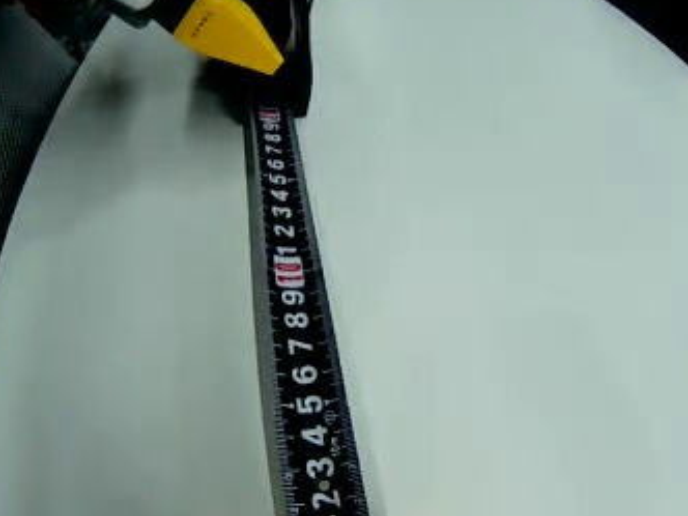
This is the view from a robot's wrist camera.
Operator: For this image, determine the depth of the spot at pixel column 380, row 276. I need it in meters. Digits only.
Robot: 0.171
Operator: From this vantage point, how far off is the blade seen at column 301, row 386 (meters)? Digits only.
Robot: 0.131
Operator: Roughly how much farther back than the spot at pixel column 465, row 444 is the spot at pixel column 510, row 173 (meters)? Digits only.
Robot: 0.076
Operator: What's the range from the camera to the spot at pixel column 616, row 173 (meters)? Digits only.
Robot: 0.219
